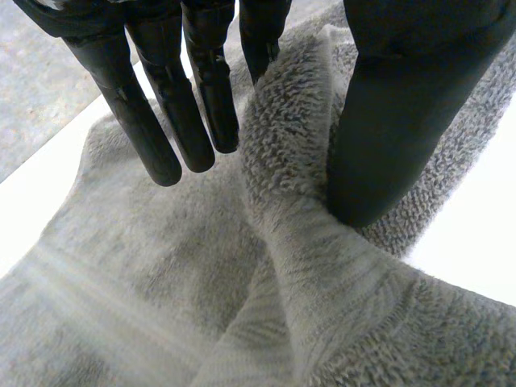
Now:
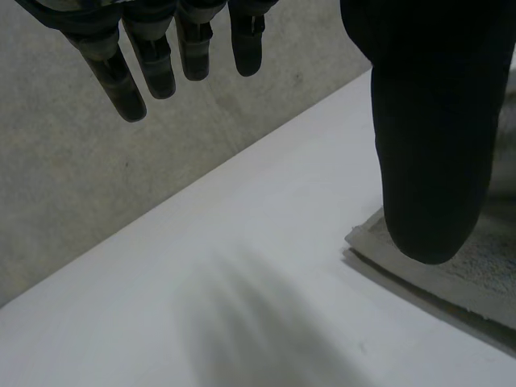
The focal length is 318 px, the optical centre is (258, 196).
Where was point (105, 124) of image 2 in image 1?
out of view
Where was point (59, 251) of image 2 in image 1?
out of view
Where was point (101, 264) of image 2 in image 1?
out of view
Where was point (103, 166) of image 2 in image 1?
out of view
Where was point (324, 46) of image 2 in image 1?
out of view
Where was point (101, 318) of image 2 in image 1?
out of view
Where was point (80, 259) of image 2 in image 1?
out of view
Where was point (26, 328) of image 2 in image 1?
out of view
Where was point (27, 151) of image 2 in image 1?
out of view
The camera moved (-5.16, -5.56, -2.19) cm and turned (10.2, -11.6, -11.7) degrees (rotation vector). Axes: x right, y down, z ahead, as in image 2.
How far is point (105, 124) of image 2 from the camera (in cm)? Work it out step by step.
In image 1: out of view, so can't triangulate
Depth by eye ≈ 57.4 cm
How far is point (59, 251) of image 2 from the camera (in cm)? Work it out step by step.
In image 1: out of view, so can't triangulate
Depth by eye ≈ 58.7 cm
